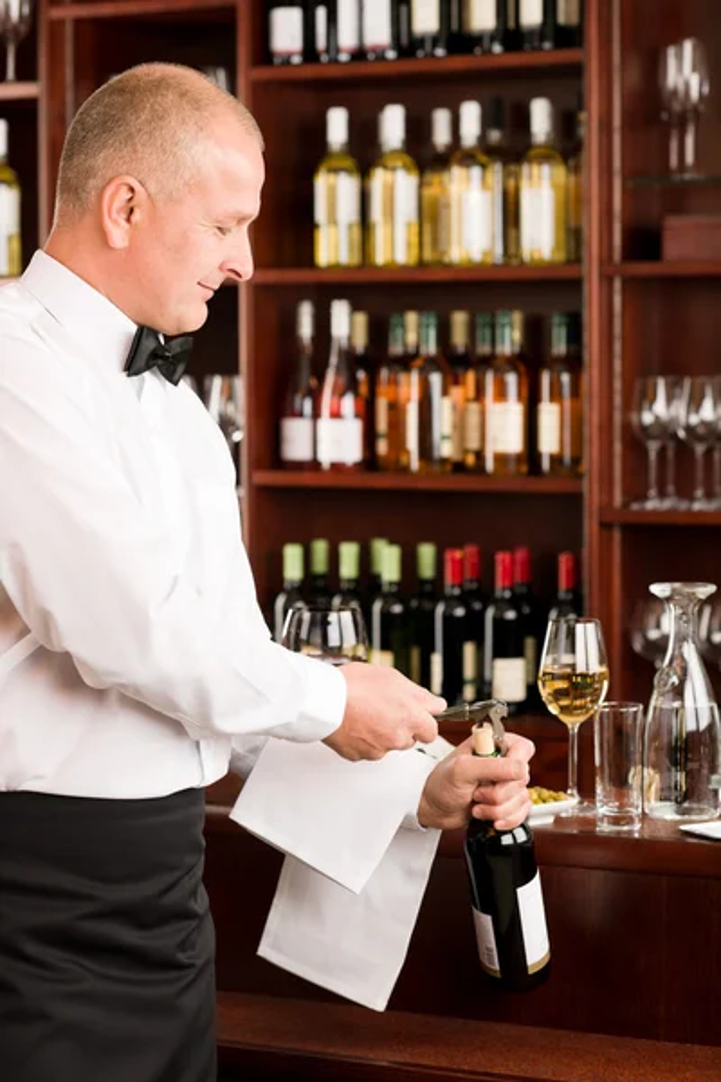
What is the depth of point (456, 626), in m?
3.56
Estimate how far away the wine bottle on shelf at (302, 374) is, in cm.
366.6
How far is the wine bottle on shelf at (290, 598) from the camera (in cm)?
366.6
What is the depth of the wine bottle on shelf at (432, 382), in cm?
357.2
